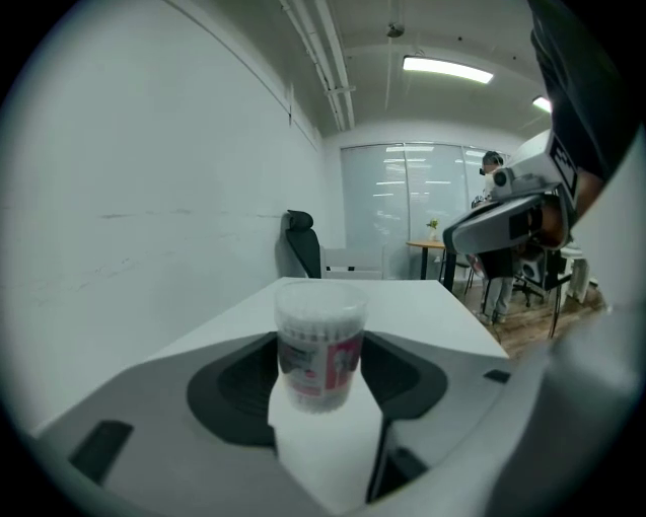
(1) Find which of the cotton swab container at [320, 340] and pixel [425, 225] lies farther from the camera.
Solution: Pixel [425, 225].
(2) Work out how far pixel [449, 261] is from the camera's viewpoint.
Solution: 155.4 centimetres.
(3) Which is nearer to the camera, would you say: pixel [319, 171] or pixel [344, 262]?
Solution: Pixel [344, 262].
(4) Of pixel [405, 305] and pixel [432, 208], which sits deeper in the scene?
Solution: Pixel [432, 208].
